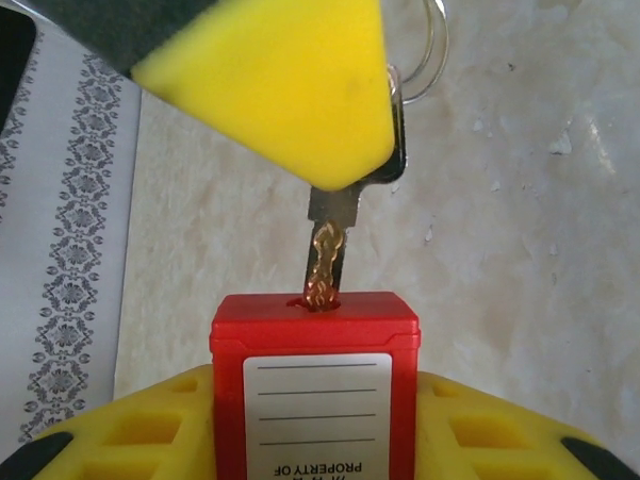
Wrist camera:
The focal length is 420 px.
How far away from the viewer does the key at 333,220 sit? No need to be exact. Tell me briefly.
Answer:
The camera is separated from the key at 333,220 by 3 inches.
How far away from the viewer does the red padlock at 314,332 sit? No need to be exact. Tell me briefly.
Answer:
The camera is separated from the red padlock at 314,332 by 3 inches.
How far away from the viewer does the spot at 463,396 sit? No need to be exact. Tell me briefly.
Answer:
The camera is separated from the spot at 463,396 by 3 inches.
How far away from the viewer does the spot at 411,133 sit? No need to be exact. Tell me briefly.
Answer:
The camera is separated from the spot at 411,133 by 13 inches.
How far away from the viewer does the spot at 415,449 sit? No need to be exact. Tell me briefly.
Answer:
The camera is separated from the spot at 415,449 by 3 inches.
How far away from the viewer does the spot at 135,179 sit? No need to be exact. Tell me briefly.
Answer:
The camera is separated from the spot at 135,179 by 28 inches.
